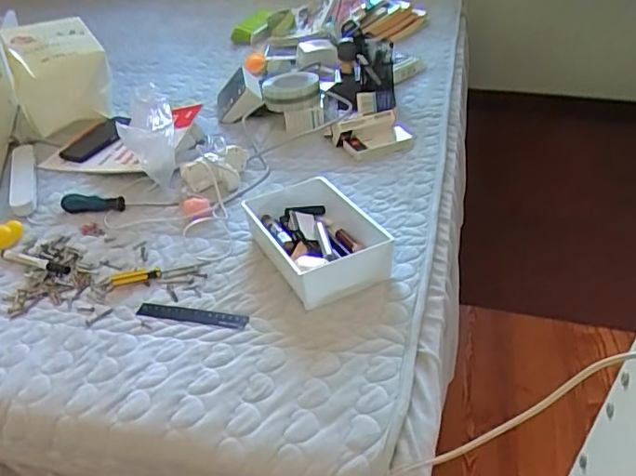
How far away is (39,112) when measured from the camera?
1240 mm

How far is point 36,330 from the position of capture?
748 millimetres

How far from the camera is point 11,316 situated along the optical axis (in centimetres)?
78.0

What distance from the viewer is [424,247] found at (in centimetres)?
83.9

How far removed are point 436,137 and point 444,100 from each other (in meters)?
0.152

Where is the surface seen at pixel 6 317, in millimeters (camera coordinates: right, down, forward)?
(-426, 109, 777)

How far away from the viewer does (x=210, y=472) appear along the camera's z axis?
1.948 feet

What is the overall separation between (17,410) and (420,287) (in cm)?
51.5

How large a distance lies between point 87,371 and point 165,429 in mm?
139

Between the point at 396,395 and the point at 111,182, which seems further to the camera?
the point at 111,182

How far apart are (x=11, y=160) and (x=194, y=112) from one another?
365mm

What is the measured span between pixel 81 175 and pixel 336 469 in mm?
771

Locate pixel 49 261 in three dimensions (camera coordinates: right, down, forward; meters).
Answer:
(-0.409, 0.036, 0.864)

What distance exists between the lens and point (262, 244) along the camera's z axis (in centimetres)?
87.2

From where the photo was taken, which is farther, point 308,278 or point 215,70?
point 215,70

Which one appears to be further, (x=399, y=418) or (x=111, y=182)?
(x=111, y=182)

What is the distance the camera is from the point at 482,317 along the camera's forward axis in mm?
1356

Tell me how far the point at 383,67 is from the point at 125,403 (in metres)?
0.940

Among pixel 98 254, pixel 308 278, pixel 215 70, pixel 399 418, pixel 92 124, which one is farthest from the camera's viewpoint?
pixel 215 70

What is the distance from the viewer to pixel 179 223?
3.068ft

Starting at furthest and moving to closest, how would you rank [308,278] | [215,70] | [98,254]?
[215,70]
[98,254]
[308,278]

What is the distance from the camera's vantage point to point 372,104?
1202mm

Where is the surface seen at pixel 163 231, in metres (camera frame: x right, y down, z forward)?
(-0.256, -0.010, 0.936)
